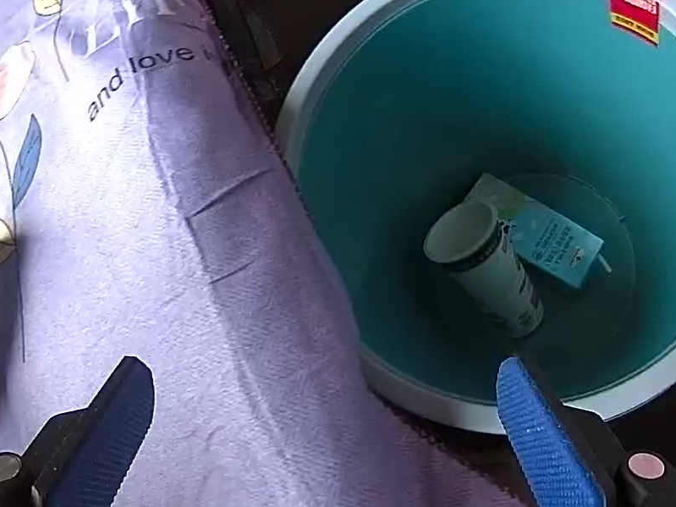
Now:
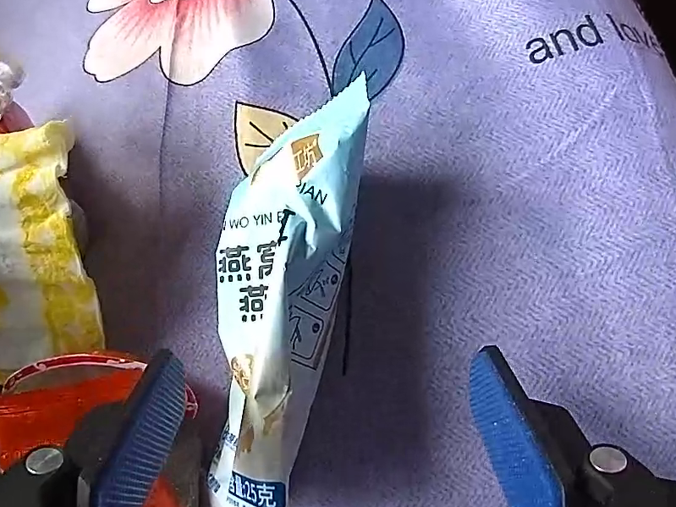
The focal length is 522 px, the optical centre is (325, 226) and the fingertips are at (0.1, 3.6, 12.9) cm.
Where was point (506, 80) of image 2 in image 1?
[79, 142]
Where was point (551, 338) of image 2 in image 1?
[104, 301]
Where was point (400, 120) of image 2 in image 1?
[37, 198]
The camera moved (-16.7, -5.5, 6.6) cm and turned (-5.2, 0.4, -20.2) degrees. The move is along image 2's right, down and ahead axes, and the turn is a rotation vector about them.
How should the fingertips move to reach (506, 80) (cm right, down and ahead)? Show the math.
In image 1: (79, 142)
Lens distortion: too large to triangulate
Estimated depth: about 17.4 cm
Right of the camera: about 6.5 cm
Down from the camera: about -5.2 cm
From the fingertips = (right, down, depth) - fingertips = (6.5, -5.2, 17.4) - (0.1, 3.6, 12.9) = (6.4, -8.8, 4.5) cm
Between the fingers? no
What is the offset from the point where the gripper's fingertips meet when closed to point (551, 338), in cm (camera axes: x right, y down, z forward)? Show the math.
In image 1: (104, 301)
Lens distortion: too large to triangulate
Estimated depth: about 14.2 cm
Right of the camera: about 6.7 cm
Down from the camera: about 3.3 cm
From the fingertips = (right, down, depth) - fingertips = (6.7, 3.3, 14.2) - (0.1, 3.6, 12.9) = (6.6, -0.3, 1.3) cm
Between the fingers? no
